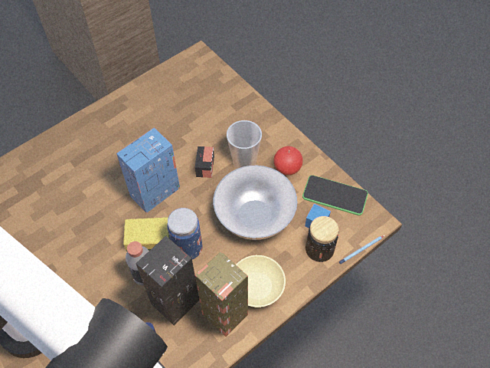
Prompt: Would a 0.086 m slot accommodate the bowl @ (255,202) widthwise? Answer yes or no.
Response: no

Prompt: How far should the jaws open to grab the jar @ (321,238) in m?
Response: 0.06 m

Prompt: Not the pixel distance, the real one: how far is the box @ (223,293) from the jar @ (321,238) in m?
Response: 0.27 m

Prompt: From the camera's point of view, which is nearer: the bowl @ (255,202) or the box @ (223,293)?
Response: the box

